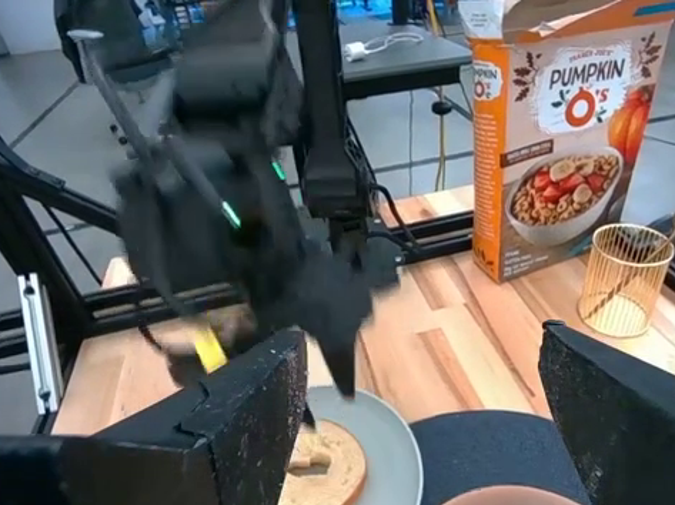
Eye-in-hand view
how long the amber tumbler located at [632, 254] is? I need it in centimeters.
12.6 centimeters.
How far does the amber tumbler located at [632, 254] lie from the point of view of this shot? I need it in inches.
20.2 inches.
